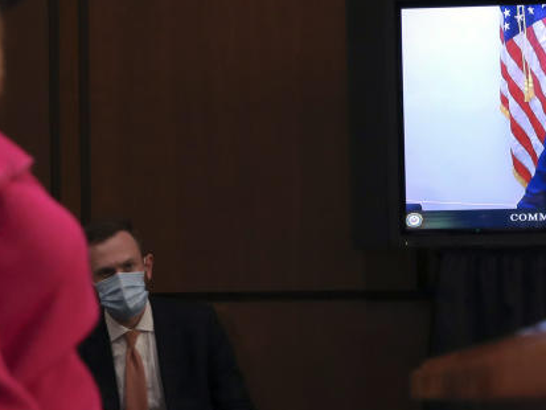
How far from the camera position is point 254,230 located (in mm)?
4770

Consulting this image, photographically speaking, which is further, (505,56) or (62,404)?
(505,56)

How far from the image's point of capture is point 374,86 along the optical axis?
174 inches

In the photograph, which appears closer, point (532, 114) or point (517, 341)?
point (517, 341)

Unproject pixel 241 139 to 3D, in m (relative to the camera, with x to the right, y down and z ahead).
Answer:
(-0.11, -0.22, 4.78)

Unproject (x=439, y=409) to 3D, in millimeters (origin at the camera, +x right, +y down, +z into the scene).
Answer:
(518, 635, 4364)

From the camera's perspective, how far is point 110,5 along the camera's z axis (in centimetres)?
479

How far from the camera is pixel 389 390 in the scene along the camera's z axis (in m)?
4.71

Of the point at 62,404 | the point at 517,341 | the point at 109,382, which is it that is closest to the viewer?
the point at 517,341

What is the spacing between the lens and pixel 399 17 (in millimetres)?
4372

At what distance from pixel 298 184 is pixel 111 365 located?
100 cm

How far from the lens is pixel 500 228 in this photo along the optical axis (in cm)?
437

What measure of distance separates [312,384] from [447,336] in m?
0.53

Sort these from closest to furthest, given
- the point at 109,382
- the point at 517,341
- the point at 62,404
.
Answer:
the point at 517,341 < the point at 62,404 < the point at 109,382

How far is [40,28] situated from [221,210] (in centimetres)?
88

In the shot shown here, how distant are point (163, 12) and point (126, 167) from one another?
0.55 m

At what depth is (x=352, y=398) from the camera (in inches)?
186

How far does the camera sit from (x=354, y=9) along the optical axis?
4405mm

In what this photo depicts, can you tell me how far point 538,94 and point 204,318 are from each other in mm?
1254

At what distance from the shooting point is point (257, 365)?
4.73m

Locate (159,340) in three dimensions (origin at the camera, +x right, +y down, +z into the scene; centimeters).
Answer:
(-35, 41, 426)

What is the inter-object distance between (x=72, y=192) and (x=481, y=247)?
1.40 m
